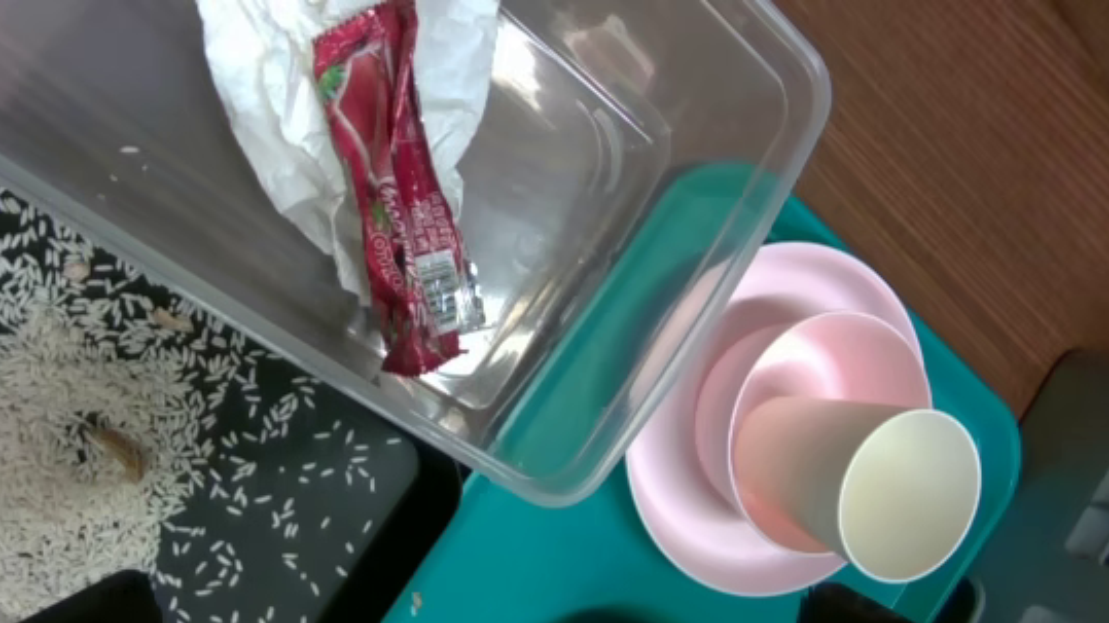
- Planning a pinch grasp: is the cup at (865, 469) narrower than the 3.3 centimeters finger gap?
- no
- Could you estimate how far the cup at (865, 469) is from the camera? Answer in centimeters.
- 27.2 centimeters
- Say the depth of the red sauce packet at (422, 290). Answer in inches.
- 10.6 inches
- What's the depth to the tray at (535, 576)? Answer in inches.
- 13.4 inches
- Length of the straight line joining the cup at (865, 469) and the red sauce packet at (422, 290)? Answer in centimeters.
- 19.5 centimeters
